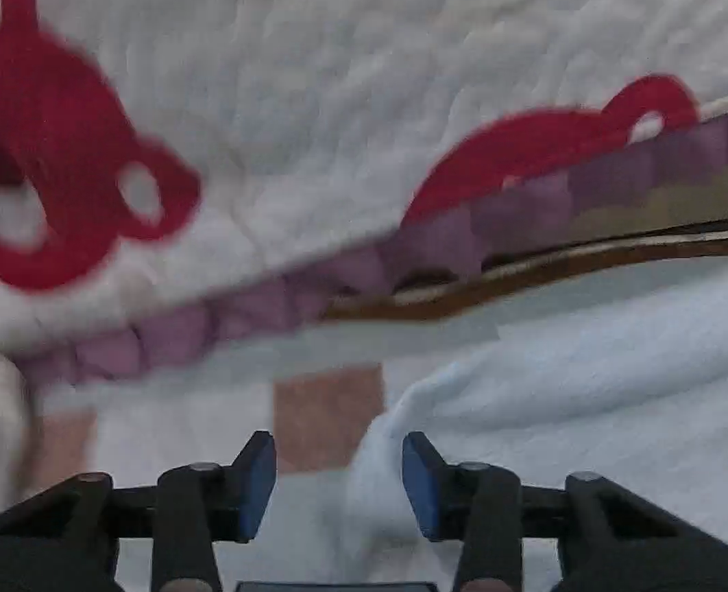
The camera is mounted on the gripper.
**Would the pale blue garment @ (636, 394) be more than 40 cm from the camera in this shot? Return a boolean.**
false

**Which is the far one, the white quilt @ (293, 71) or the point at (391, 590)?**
the white quilt @ (293, 71)

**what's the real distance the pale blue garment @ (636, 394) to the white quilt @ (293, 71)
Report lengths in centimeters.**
25 cm

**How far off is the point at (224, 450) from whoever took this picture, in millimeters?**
280 mm

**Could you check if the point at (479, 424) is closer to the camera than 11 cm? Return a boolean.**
false

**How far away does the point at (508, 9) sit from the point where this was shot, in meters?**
0.23 m

